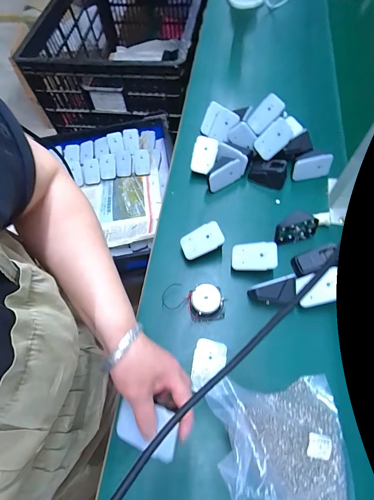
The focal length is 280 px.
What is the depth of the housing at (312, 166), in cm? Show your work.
Edge pixels: (292, 169), (333, 161)
Real span ≈ 7.8 cm
Apparent span = sqrt((333 - 292)^2 + (169 - 161)^2) = 42 px
Depth = focal length * real span / apparent span = 280 * 7.8 / 42 = 52.0 cm
